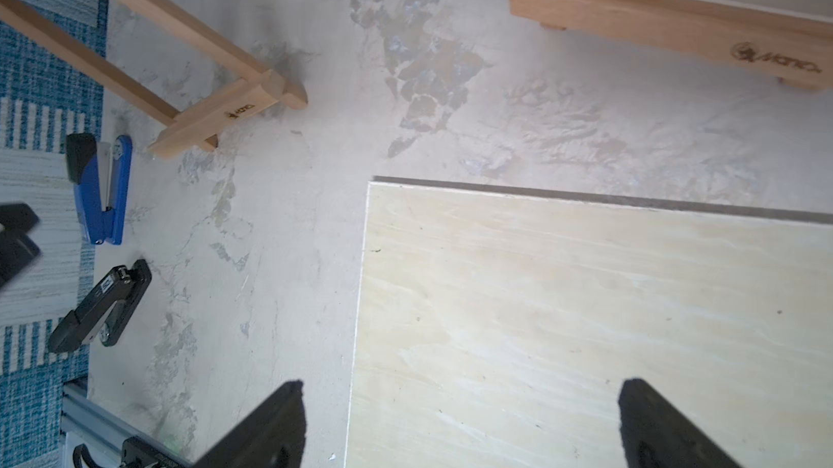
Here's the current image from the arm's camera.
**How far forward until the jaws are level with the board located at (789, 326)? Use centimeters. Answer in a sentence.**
For the fingertips to be even with the board located at (789, 326), the arm must advance 9.2 cm.

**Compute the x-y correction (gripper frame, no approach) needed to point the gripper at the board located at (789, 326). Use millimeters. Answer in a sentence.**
To center the board located at (789, 326) on the tool axis, the gripper moves 193 mm right and 62 mm down.

